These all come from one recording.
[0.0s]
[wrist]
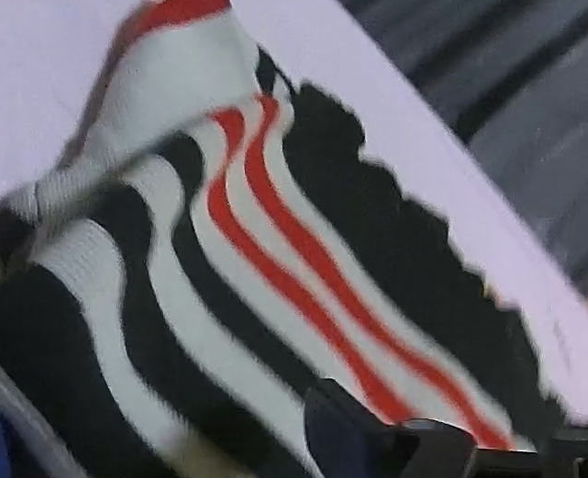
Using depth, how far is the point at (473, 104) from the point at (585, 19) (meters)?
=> 0.4 m
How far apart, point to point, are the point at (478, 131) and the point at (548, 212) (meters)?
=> 0.3 m
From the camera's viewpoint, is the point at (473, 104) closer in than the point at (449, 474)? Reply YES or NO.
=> NO
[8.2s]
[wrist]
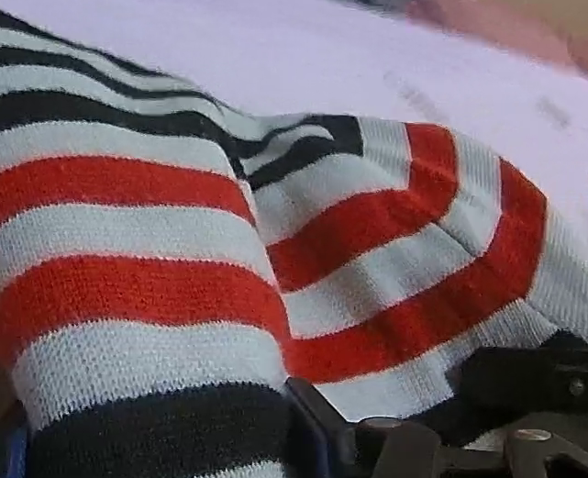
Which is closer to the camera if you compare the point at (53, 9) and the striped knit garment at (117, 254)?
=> The striped knit garment at (117, 254)
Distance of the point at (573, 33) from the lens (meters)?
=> 2.2 m
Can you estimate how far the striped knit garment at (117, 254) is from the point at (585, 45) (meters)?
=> 2.4 m
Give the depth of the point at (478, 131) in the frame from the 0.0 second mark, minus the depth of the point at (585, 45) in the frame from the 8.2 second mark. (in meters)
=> -0.6 m
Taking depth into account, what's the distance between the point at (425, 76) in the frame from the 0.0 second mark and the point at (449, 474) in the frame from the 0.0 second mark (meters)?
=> 1.6 m
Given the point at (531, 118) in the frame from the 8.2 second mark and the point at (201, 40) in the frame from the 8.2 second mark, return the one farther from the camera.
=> The point at (531, 118) in the frame from the 8.2 second mark
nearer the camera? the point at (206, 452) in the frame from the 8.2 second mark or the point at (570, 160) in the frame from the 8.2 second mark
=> The point at (206, 452) in the frame from the 8.2 second mark
